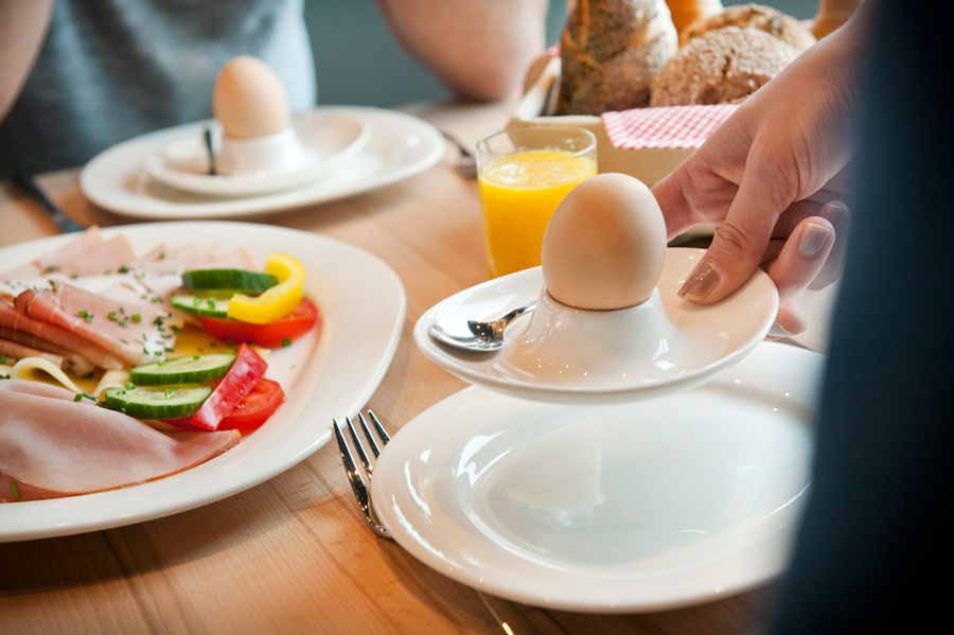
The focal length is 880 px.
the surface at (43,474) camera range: 14.1 inches
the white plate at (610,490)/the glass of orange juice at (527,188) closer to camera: the white plate
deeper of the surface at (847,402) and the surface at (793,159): the surface at (793,159)
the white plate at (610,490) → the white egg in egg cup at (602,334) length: 2.3 inches
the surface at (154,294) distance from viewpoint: 19.5 inches
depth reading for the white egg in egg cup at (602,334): 12.7 inches
